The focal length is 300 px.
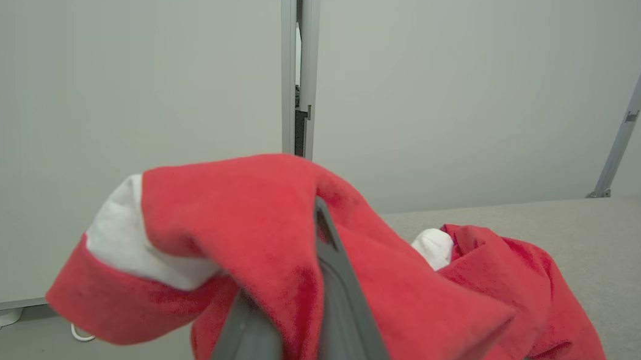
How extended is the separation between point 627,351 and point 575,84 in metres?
0.880

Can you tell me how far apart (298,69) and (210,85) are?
18.9cm

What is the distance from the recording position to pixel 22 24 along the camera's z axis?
461 millimetres

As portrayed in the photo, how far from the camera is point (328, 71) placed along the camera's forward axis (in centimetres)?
66.0

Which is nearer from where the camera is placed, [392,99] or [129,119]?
[129,119]

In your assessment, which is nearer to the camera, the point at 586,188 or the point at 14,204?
the point at 14,204

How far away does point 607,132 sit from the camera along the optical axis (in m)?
0.989

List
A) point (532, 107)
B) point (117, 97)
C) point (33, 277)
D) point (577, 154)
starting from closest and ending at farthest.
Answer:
point (117, 97), point (33, 277), point (532, 107), point (577, 154)

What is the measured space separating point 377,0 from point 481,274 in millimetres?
602

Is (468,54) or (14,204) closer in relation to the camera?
(14,204)

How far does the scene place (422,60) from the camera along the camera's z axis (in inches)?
28.05

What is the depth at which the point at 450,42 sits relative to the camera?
713 millimetres

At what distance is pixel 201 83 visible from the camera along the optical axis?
589 mm

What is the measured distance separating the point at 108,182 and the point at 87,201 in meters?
0.063

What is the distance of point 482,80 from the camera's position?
77.8 centimetres

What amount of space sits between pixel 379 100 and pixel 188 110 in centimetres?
42.7

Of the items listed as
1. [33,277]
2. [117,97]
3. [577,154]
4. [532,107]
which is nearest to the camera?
[117,97]

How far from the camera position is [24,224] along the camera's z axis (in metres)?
0.567

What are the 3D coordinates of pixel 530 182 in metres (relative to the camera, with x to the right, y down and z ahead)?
(0.671, 0.007, 0.975)

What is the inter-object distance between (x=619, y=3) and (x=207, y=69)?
108.6 cm

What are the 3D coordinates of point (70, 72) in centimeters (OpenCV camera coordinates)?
(-45.4, -19.7, 50.9)

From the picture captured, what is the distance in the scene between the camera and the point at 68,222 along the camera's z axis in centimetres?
59.5

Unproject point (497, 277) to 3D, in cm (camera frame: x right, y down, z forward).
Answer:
(13.5, 7.4, 22.9)
